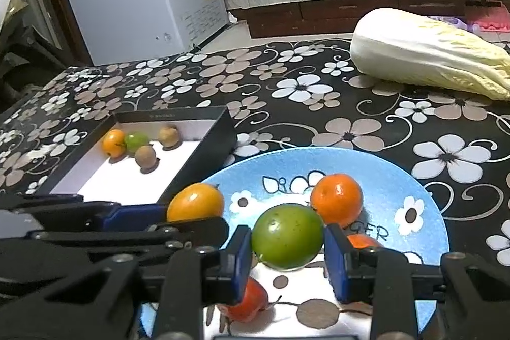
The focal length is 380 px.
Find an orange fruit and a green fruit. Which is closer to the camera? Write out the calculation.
Orange fruit: pixel (337, 199), depth ≈ 25.7 cm
Green fruit: pixel (289, 233), depth ≈ 13.9 cm
Comparison: 13.9 < 25.7
Closer to the camera: green fruit
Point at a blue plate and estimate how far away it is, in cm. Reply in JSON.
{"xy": [402, 215], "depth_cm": 25.7}
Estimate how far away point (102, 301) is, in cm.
6.3
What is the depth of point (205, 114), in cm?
39.9
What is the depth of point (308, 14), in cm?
187.0
